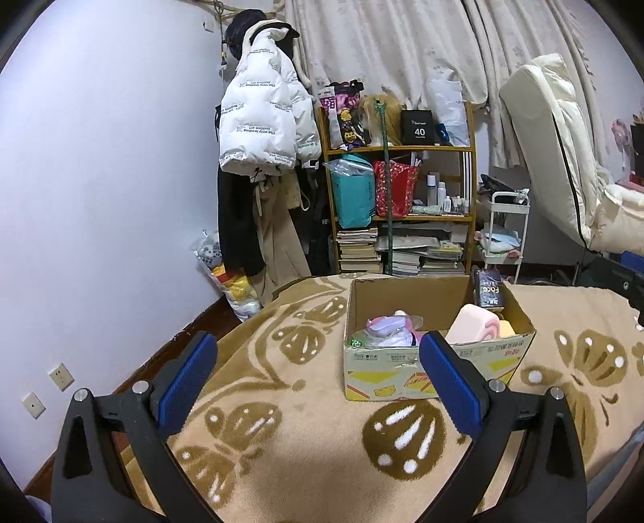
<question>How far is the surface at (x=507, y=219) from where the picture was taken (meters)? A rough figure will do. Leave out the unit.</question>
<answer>0.98</answer>
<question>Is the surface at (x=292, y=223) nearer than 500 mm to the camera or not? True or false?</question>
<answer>False</answer>
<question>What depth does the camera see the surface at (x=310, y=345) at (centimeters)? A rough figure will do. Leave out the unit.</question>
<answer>47</answer>
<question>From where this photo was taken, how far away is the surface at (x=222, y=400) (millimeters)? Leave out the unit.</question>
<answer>355</answer>
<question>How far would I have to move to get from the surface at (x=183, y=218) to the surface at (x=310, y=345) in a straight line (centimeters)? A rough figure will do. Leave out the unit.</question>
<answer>103</answer>
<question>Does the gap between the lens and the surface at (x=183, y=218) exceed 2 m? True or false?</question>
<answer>False</answer>
